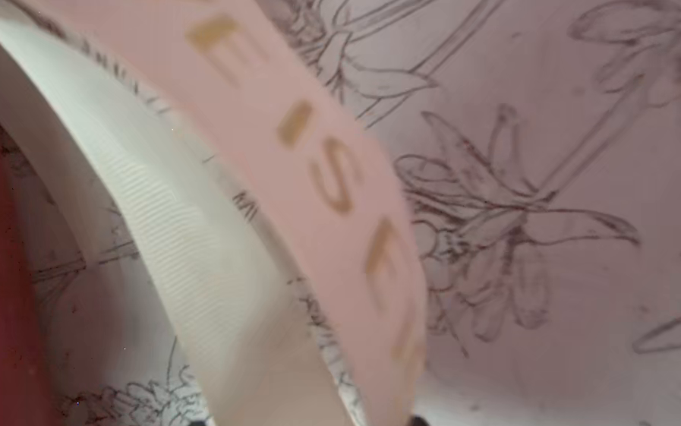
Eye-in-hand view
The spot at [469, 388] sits 4.8 inches from the camera.
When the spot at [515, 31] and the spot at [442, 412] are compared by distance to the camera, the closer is the spot at [515, 31].
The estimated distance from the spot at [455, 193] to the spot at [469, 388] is 1.7 inches.
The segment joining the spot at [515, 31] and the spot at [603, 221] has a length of 1.6 inches.
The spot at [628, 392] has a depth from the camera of 4.6 inches.
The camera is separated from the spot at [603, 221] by 4.3 inches.
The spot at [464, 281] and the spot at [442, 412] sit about 1.2 inches from each other.
